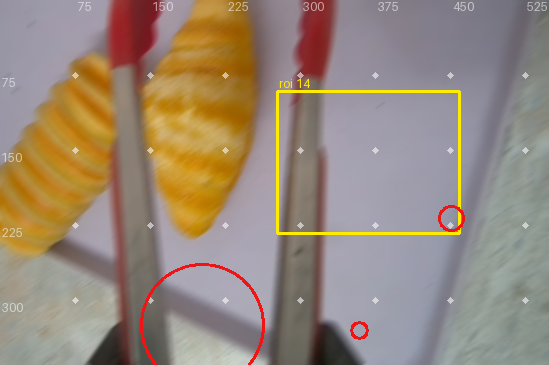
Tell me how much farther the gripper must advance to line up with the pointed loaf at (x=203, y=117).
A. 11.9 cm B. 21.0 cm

A

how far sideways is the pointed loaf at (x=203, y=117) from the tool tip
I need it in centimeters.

0.7 cm left

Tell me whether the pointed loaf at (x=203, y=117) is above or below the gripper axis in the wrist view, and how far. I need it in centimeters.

0.4 cm up

